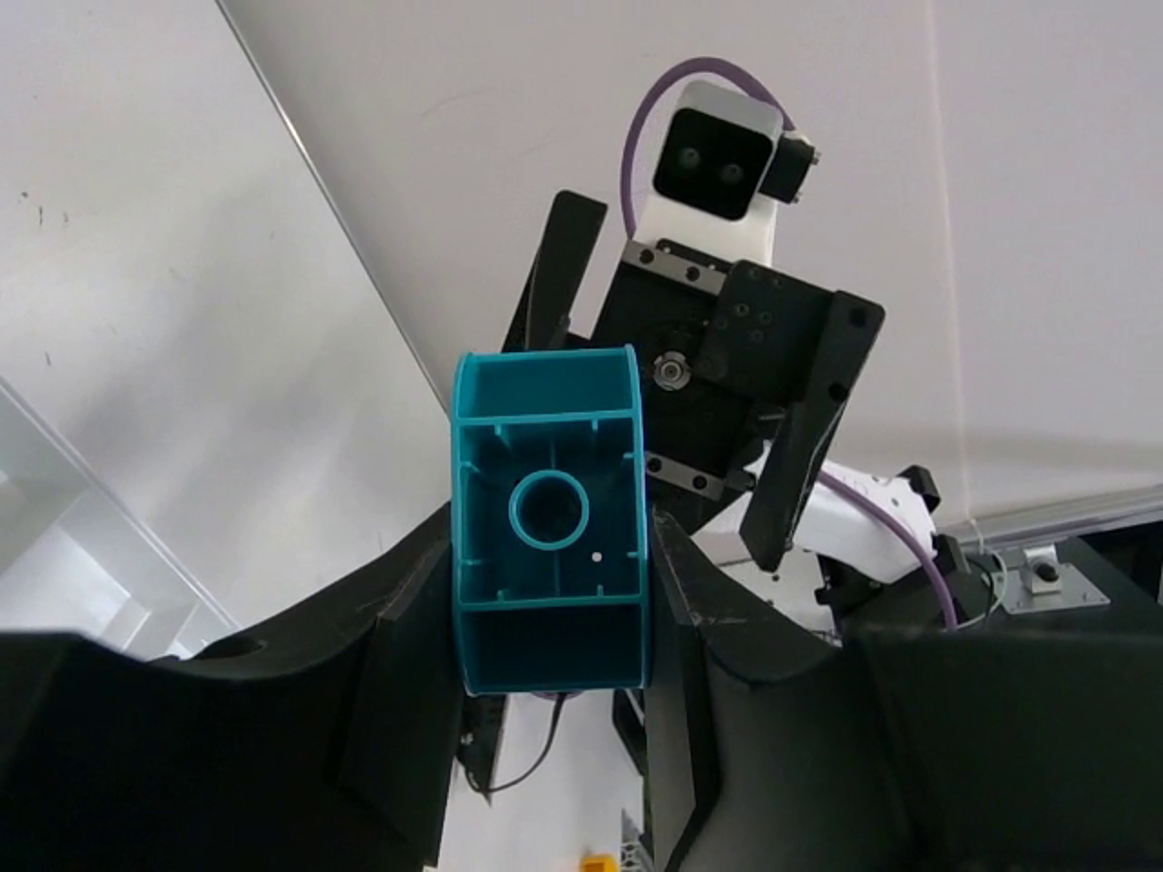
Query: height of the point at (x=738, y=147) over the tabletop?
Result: 34.8 centimeters
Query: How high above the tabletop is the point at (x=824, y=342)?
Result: 35.9 centimeters
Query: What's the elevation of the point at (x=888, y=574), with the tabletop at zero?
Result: 38.4 centimeters
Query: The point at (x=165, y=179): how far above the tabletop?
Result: 0.0 centimeters
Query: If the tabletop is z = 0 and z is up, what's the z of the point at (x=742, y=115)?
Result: 35.2 centimeters
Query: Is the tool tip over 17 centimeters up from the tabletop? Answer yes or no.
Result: yes
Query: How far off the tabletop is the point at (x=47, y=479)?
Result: 1.9 centimeters
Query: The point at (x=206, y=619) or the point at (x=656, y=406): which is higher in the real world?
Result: the point at (x=656, y=406)
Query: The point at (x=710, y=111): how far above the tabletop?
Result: 34.1 centimeters
